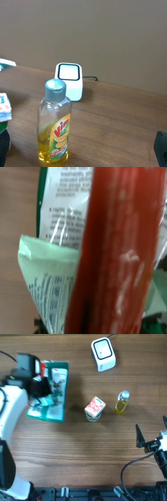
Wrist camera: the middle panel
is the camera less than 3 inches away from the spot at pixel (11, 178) Nope
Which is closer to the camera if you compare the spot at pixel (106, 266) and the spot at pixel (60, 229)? The spot at pixel (106, 266)
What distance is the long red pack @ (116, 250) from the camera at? Around 3.7 inches
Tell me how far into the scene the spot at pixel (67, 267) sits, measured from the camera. Around 3.8 inches
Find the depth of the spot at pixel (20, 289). Around 7.9 inches
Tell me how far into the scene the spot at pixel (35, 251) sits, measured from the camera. Around 3.8 inches
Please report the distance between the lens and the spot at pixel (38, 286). Around 3.7 inches
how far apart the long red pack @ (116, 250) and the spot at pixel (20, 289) Around 6.2 inches
